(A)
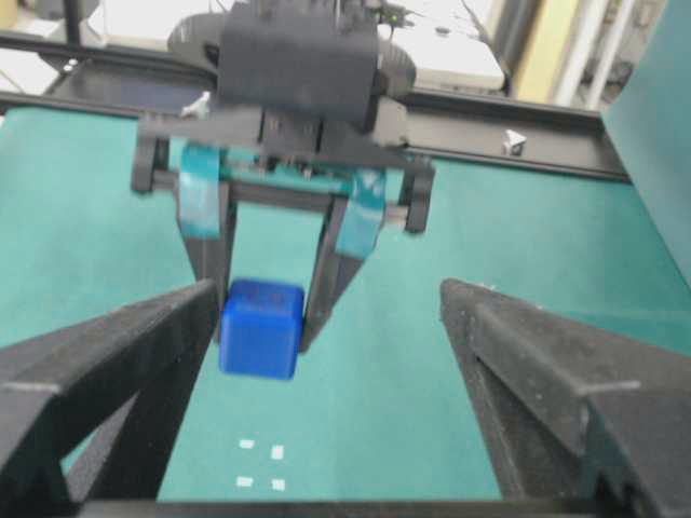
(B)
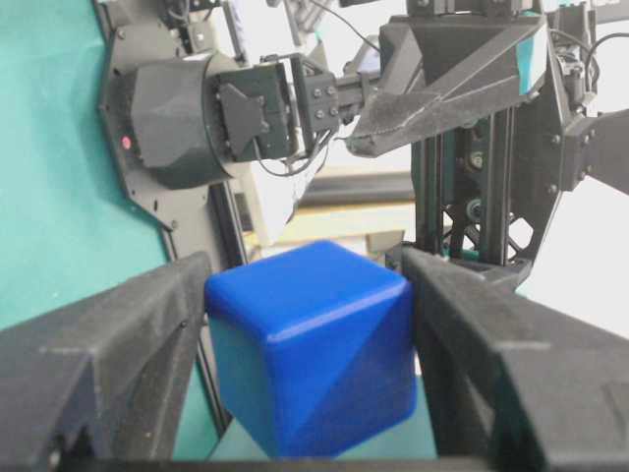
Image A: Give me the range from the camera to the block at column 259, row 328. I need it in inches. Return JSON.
{"estimate_in": 10.5}

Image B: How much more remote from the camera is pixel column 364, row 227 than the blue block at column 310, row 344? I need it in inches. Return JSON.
{"estimate_in": 76.1}

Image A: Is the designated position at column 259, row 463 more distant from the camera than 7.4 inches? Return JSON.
{"estimate": true}

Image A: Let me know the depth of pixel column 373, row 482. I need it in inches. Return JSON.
{"estimate_in": 17.3}

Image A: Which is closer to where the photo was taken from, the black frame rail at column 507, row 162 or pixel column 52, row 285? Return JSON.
{"estimate": "pixel column 52, row 285"}

